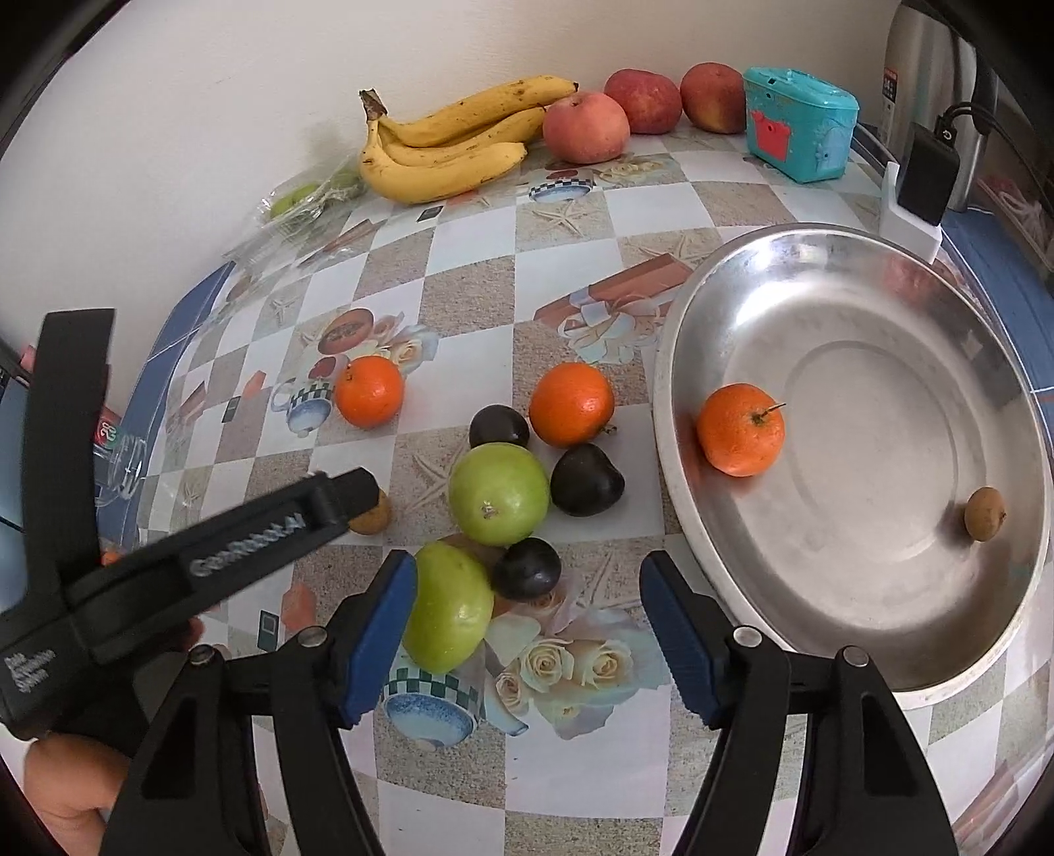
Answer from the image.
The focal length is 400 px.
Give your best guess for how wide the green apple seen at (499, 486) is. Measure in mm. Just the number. 36
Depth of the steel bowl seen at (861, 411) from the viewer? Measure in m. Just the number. 0.144
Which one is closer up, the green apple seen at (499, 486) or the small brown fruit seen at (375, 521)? green apple
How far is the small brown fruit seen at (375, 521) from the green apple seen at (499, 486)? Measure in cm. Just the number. 7.9
